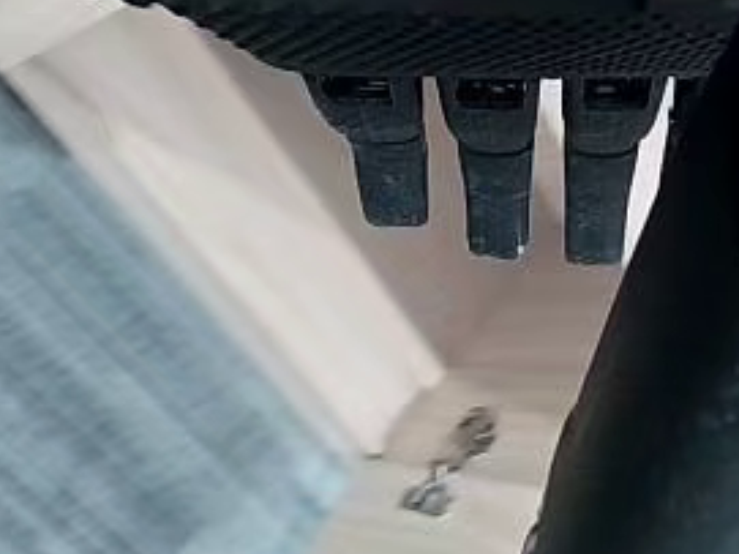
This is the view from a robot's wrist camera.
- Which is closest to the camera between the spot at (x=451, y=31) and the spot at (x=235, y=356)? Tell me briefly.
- the spot at (x=451, y=31)
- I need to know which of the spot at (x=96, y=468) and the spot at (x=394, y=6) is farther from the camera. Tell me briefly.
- The spot at (x=96, y=468) lies farther out.
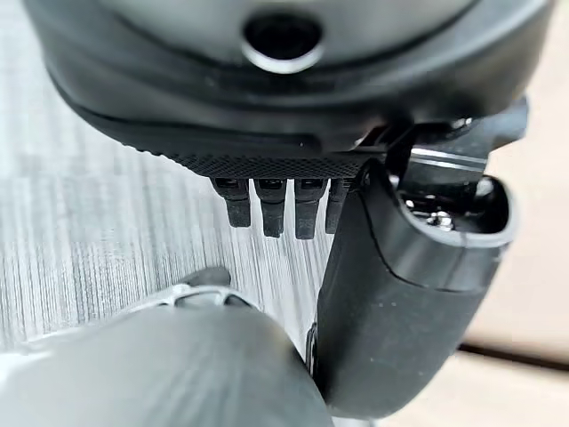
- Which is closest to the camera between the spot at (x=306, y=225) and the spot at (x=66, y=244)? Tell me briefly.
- the spot at (x=306, y=225)
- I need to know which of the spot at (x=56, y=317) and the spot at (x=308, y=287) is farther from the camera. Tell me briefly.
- The spot at (x=308, y=287) lies farther out.
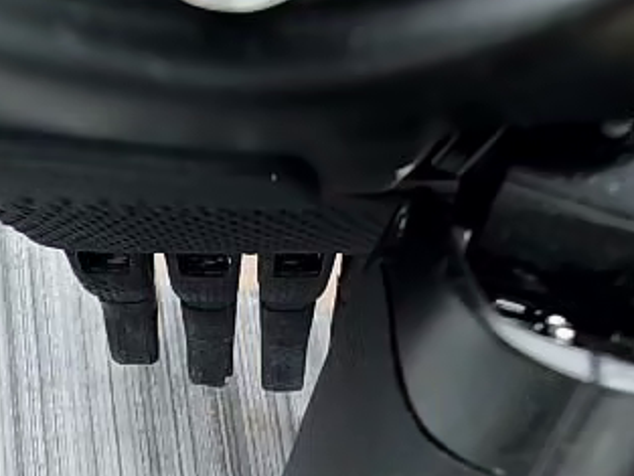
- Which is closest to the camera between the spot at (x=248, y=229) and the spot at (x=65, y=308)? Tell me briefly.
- the spot at (x=248, y=229)
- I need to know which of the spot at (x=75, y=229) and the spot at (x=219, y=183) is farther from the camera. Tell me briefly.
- The spot at (x=75, y=229) lies farther out.
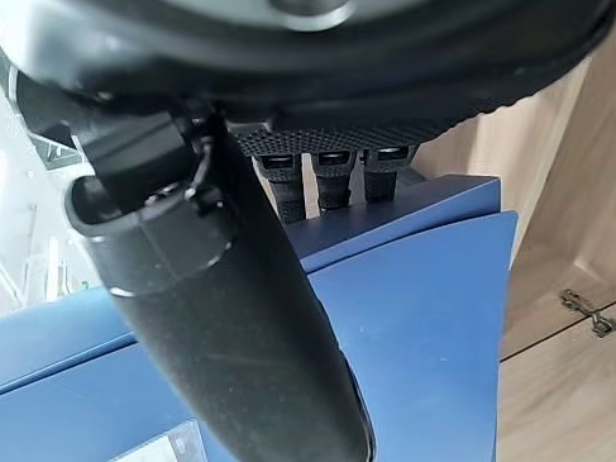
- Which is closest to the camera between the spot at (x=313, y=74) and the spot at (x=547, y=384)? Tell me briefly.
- the spot at (x=313, y=74)
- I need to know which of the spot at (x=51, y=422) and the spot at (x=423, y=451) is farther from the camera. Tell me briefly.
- The spot at (x=423, y=451) lies farther out.
